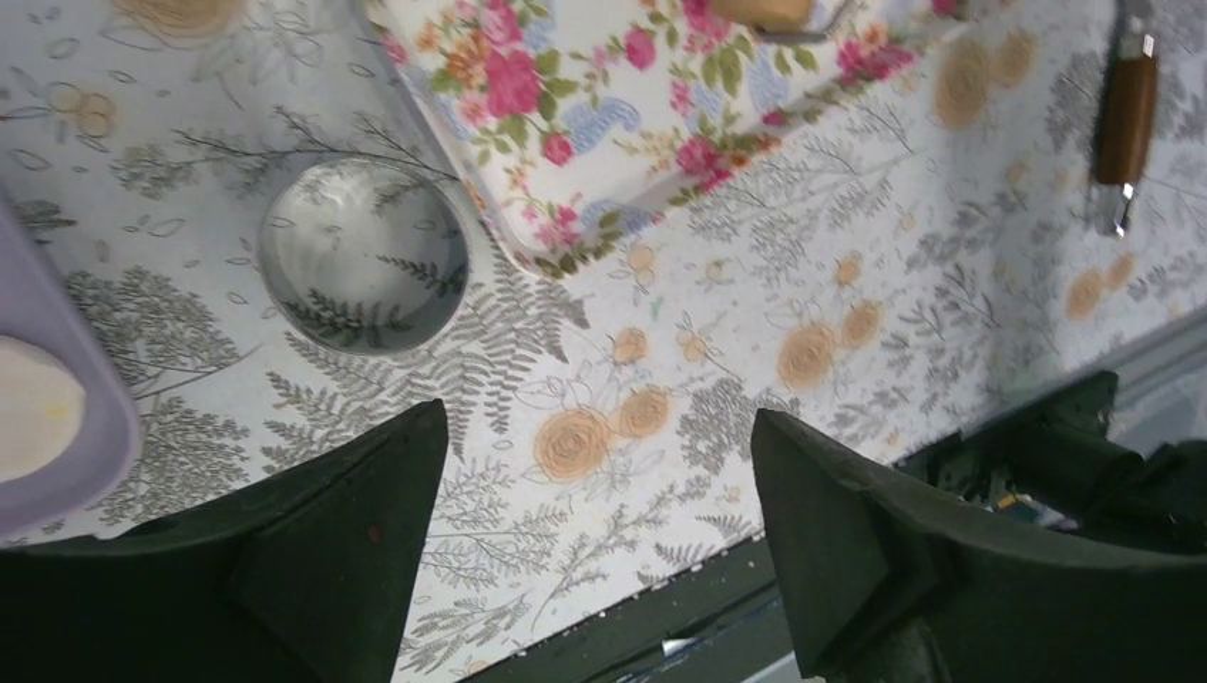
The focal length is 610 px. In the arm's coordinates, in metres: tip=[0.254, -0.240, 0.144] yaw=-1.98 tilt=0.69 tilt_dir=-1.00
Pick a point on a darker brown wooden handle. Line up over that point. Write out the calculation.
Darker brown wooden handle: pixel (1129, 113)
Going straight down, the gripper lands at: (473, 303)
Gap right in the image ≈ 0.409 m
Gap up in the image ≈ 0.087 m
Image right, in the arm's axes = (cos(yaw), sin(yaw)) = (cos(-1.98), sin(-1.98)) = (-0.398, -0.917)
Image up, in the arm's axes = (-sin(yaw), cos(yaw)) = (0.917, -0.398)
Move = gap right * image right + gap up * image up = 0.409 * (-0.398, -0.917) + 0.087 * (0.917, -0.398) = (-0.083, -0.410) m
New position = tip + move = (0.254, -0.240) + (-0.083, -0.410) = (0.171, -0.650) m
Distance to move = sqrt((-0.083)^2 + (-0.410)^2) = 0.418 m
Already lined up (within 0.02 m)? 0.418 >= 0.02, so no
